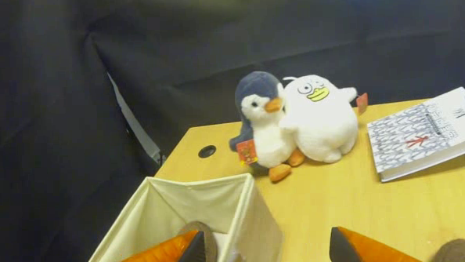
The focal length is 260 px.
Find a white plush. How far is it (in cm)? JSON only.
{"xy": [320, 118], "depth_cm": 48.4}
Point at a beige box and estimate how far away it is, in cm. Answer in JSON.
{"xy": [223, 203], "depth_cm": 35.4}
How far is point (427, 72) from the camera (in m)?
0.690
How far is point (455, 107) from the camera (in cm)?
42.0
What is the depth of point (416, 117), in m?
0.475
